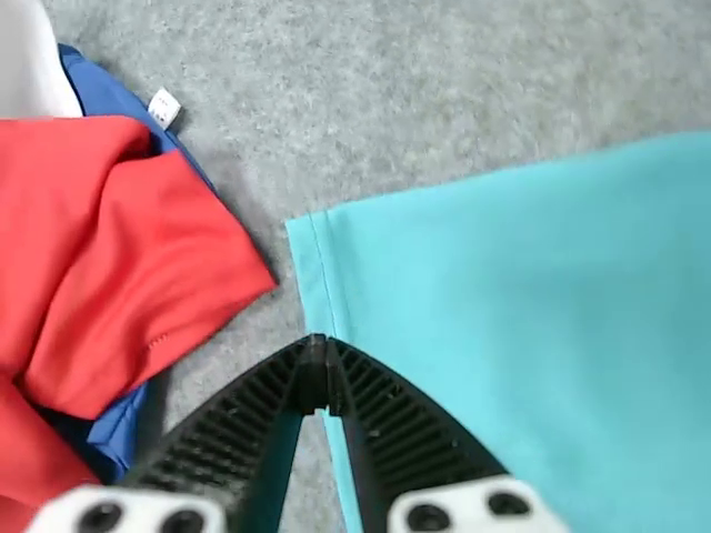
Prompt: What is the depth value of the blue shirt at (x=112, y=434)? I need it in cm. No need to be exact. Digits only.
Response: 21

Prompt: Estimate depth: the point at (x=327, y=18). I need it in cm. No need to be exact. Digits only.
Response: 24

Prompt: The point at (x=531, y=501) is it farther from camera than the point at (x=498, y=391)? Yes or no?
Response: No.

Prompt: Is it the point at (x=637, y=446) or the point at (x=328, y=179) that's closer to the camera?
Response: point at (x=637, y=446)

